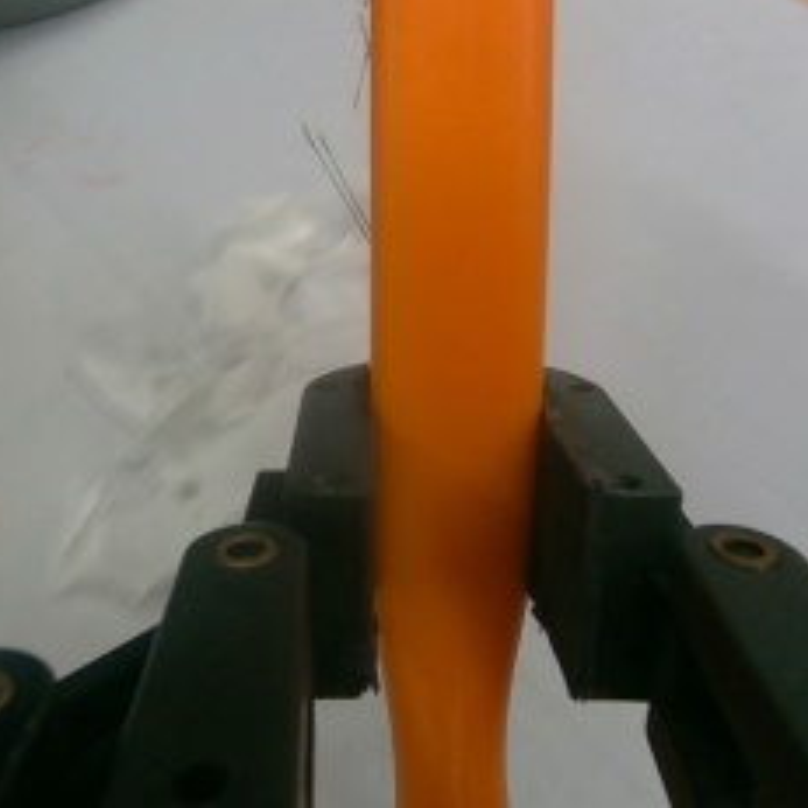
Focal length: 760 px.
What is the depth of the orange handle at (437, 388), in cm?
9.0
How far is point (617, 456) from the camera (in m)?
0.082
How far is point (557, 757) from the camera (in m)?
0.203
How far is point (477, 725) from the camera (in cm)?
10.2
